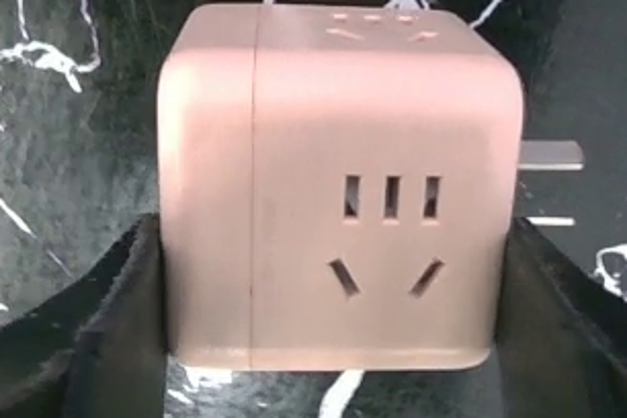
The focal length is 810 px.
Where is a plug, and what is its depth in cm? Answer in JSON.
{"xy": [339, 140], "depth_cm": 12.2}
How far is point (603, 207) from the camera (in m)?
0.196
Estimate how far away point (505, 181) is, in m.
0.127
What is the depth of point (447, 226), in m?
0.128
